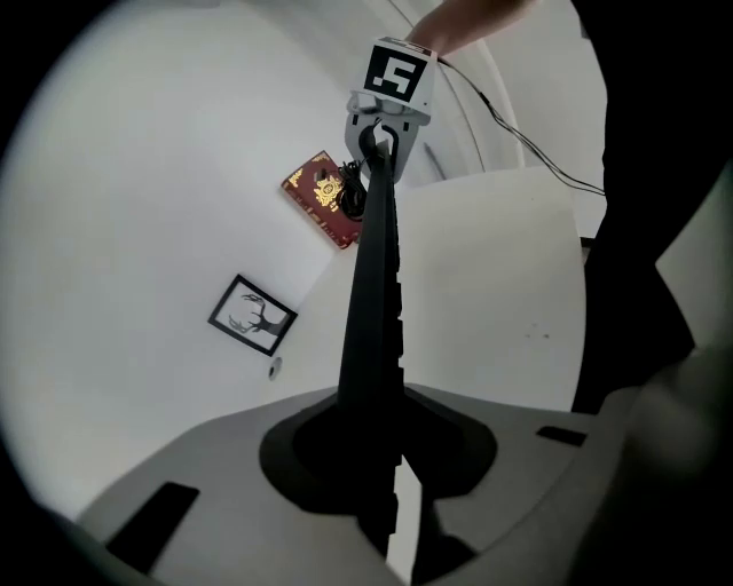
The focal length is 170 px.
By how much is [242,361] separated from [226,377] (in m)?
0.072

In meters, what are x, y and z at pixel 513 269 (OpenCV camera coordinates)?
(0.198, -0.036, 0.195)

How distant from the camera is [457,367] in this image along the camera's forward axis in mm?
181

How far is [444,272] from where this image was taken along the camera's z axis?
265mm

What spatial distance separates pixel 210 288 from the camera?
0.355 metres

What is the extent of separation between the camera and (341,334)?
13.18 inches

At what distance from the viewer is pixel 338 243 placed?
55.4 centimetres

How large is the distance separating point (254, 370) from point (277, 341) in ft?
0.405

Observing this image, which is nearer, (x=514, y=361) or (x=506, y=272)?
(x=514, y=361)

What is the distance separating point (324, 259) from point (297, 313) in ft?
0.650

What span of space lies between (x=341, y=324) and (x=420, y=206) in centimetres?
36.1

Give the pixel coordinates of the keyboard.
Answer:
[375,286]

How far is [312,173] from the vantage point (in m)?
0.431

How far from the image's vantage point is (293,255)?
494 millimetres

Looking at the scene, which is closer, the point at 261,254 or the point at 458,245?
the point at 458,245

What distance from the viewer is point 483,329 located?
18.5 centimetres

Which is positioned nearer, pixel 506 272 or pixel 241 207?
pixel 506 272

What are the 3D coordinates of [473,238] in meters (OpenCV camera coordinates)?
(0.180, -0.098, 0.264)
